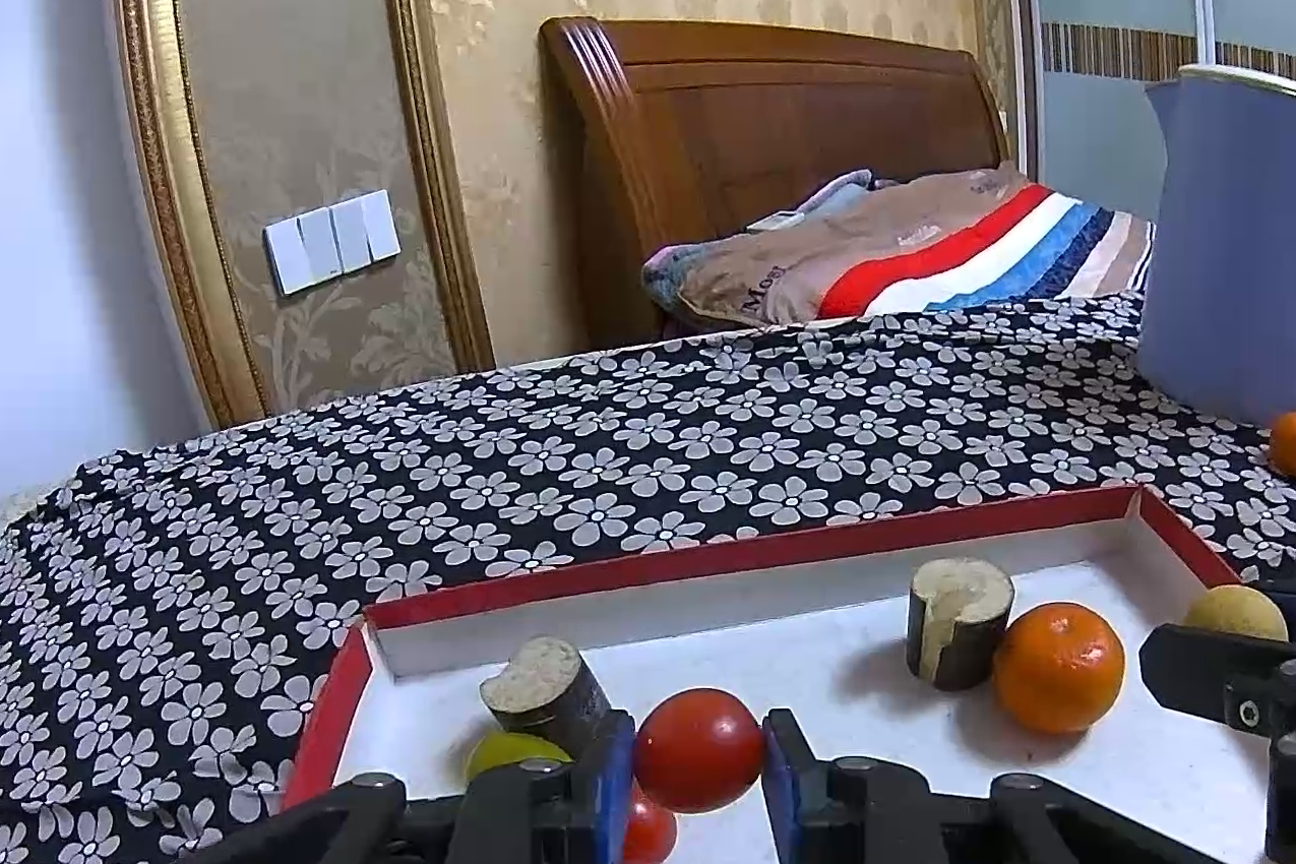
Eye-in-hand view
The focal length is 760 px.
What would you say the width of the red tomato seen at 701,739 is in centimeters? Return JSON.
Answer: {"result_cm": 2.5}
Where along the depth axis is the orange seen at 1057,666, counting from the camera in centimeters? Return JSON.
Answer: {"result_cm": 21.2}
Length of the straight line joining the red tomato seen at 701,739 and the orange seen at 1057,666 in centimeters? Return JSON.
Answer: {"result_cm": 13.0}
